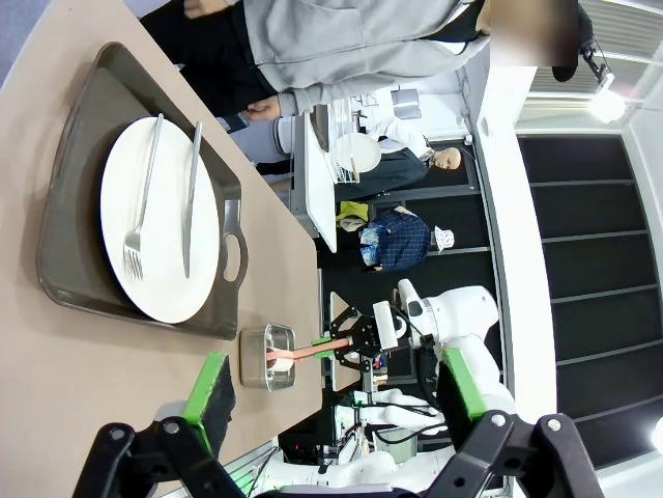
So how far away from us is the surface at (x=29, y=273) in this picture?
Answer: approximately 245 mm
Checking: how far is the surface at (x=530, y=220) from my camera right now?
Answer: approximately 3690 mm
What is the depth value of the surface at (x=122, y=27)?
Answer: approximately 359 mm
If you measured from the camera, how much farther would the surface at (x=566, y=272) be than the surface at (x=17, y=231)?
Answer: approximately 3215 mm
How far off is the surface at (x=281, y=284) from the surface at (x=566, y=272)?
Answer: approximately 3637 mm
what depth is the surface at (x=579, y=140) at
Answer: approximately 3763 mm
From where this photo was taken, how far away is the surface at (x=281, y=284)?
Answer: approximately 924 mm
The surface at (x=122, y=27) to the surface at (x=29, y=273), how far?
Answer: approximately 321 mm
